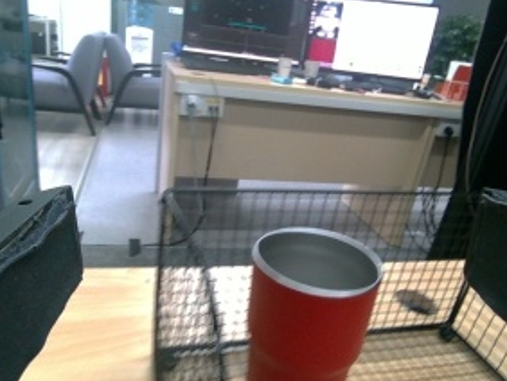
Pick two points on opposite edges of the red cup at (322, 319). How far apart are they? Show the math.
True size ≈ 7.5 cm
Edge pixels: (248, 318), (367, 320)
Size in the image = √((367 - 248)² + (320 - 318)²) = 119 px
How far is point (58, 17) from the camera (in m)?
4.24
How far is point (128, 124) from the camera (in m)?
3.55
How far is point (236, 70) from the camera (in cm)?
180.2
